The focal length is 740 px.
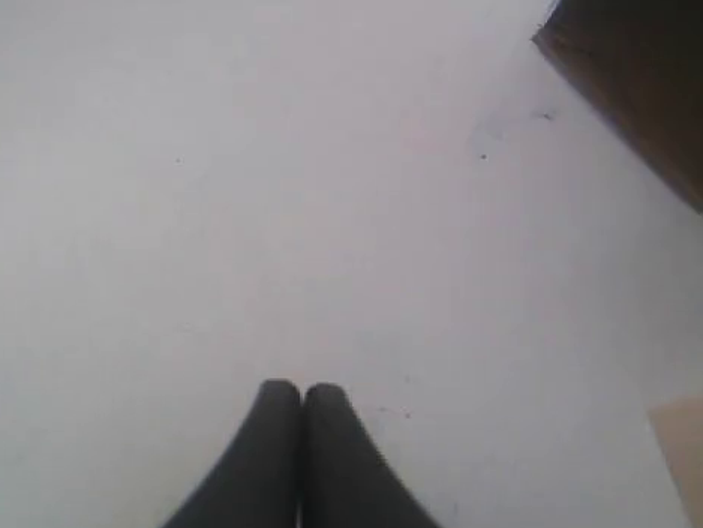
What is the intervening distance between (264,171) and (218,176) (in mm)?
18

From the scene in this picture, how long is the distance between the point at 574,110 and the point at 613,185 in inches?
1.38

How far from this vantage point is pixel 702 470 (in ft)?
0.859

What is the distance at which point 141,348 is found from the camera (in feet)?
0.844

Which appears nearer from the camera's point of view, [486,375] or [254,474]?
[254,474]

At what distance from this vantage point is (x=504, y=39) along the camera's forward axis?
1.034 ft

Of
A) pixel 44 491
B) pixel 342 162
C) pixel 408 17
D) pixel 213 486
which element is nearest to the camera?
pixel 213 486

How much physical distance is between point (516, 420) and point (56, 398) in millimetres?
163

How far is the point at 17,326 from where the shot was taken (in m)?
0.251

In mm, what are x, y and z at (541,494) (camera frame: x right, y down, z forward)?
(67, 81, 271)

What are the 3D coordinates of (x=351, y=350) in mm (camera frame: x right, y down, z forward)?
(0, 31, 271)

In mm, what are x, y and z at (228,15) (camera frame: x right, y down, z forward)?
(-50, -101, 295)

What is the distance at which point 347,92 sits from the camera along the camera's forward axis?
11.67 inches

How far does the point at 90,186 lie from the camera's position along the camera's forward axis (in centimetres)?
26.7

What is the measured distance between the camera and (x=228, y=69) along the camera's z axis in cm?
28.9

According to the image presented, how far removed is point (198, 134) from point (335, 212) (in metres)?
0.061

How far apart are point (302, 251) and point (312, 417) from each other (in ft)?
0.579

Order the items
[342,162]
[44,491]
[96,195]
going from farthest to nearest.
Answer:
[342,162] → [96,195] → [44,491]

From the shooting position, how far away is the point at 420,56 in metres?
0.306

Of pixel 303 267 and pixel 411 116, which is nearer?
pixel 303 267

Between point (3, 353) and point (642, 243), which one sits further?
point (642, 243)

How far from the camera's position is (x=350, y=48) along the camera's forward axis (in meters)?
0.301

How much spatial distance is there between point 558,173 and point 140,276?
16.9 centimetres
